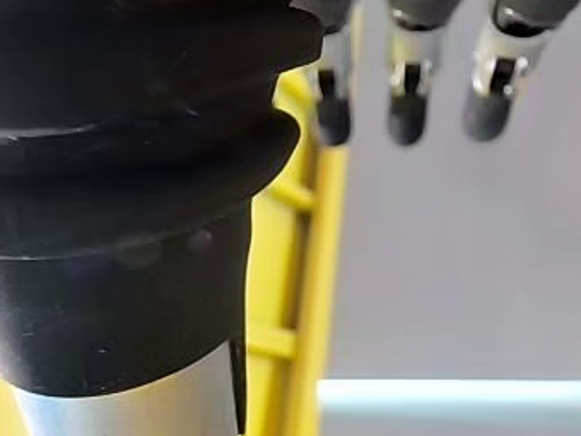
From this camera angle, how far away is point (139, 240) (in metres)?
0.065

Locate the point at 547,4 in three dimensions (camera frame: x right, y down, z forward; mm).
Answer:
(61, -51, 117)

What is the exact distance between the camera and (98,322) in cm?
7.3

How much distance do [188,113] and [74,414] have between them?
0.162 ft

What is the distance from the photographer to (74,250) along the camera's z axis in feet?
0.208

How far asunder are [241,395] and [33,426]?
33 millimetres

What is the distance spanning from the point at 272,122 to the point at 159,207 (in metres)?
0.022

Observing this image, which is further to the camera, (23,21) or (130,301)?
(130,301)

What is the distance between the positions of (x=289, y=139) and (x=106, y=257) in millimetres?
31

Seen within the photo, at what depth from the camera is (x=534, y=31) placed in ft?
0.466

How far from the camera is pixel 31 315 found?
0.071 meters

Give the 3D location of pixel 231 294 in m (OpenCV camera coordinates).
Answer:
(-0.009, 0.012, 0.083)

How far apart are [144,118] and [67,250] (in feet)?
0.061

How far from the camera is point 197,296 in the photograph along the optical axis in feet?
0.253

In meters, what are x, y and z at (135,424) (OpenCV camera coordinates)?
(-0.024, 0.032, 0.083)

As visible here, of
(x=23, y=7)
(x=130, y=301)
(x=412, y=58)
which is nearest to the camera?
(x=23, y=7)

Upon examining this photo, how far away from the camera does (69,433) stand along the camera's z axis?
8.1cm

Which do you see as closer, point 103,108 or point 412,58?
point 103,108

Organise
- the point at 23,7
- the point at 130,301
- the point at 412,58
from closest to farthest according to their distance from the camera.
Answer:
the point at 23,7 < the point at 130,301 < the point at 412,58

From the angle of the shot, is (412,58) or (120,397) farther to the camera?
(412,58)

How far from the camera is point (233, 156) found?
68 mm

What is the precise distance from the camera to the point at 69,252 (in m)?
0.064
